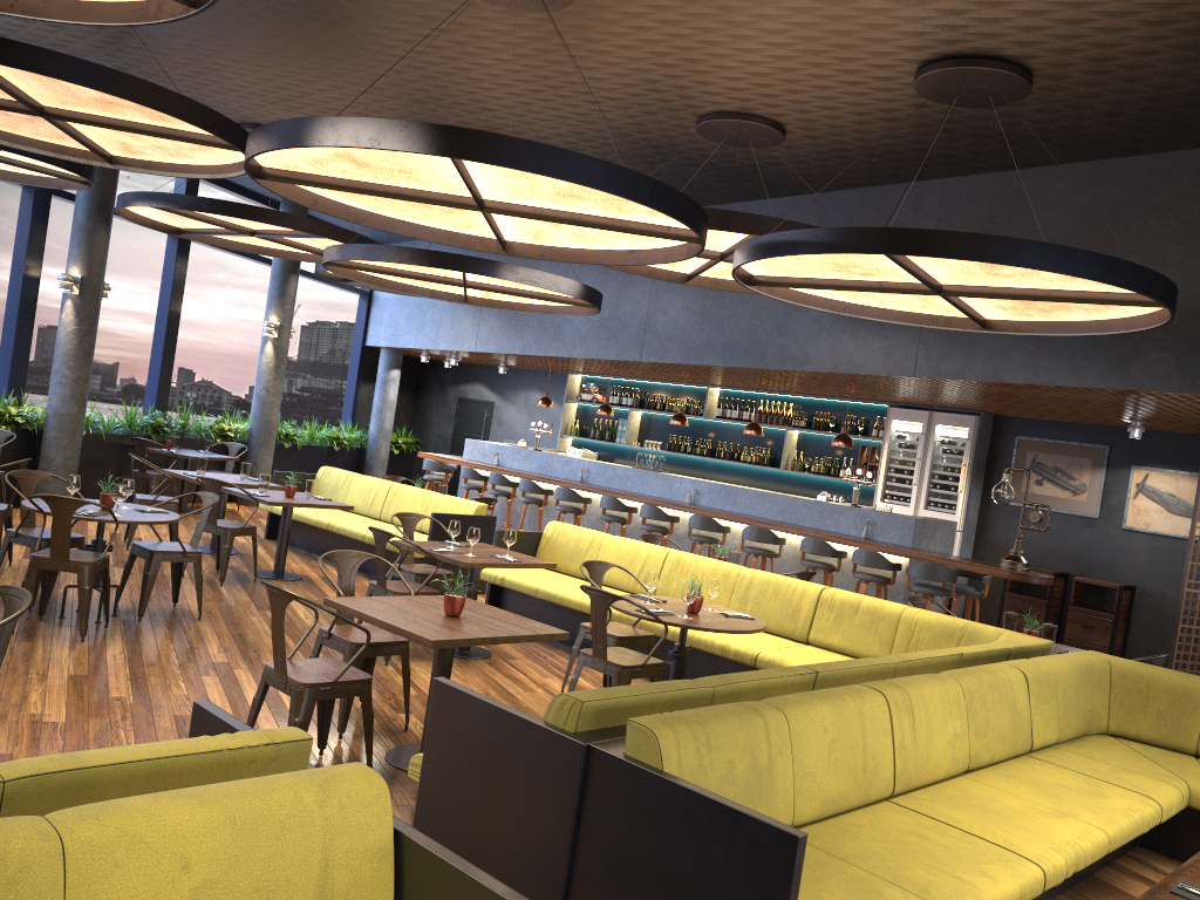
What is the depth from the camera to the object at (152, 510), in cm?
746.8
